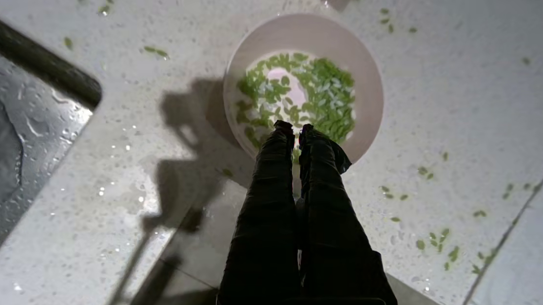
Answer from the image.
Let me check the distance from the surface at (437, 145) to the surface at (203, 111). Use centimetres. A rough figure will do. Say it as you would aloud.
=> Twenty-four centimetres.
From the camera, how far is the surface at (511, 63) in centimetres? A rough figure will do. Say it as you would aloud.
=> Thirty-six centimetres.
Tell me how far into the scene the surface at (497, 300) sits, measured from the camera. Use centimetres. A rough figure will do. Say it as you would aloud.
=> Thirty-three centimetres.
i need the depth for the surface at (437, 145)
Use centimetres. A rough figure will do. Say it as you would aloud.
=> Thirty-three centimetres.
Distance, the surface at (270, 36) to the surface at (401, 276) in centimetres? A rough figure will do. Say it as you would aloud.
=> Twenty-six centimetres.
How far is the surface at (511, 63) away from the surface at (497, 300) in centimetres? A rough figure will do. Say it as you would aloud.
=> Twenty-six centimetres.
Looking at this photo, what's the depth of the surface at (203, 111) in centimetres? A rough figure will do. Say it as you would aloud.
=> Twenty-seven centimetres.
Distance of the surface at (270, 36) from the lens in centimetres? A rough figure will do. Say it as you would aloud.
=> Twenty-five centimetres.
